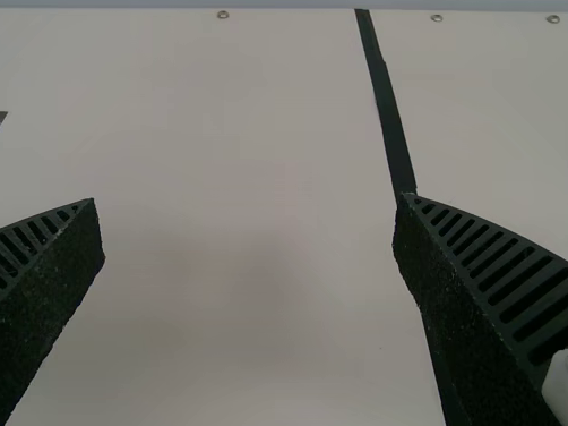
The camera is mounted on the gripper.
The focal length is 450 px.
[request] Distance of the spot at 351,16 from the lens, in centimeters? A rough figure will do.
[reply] 53 centimeters
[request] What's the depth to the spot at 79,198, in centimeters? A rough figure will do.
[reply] 35 centimeters
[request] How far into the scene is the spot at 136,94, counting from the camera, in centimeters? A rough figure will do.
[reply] 44 centimeters
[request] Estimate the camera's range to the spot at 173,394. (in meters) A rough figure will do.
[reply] 0.26 meters
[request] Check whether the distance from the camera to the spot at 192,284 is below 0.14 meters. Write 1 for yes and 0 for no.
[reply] 0
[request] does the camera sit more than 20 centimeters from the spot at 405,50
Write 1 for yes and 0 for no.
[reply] 1
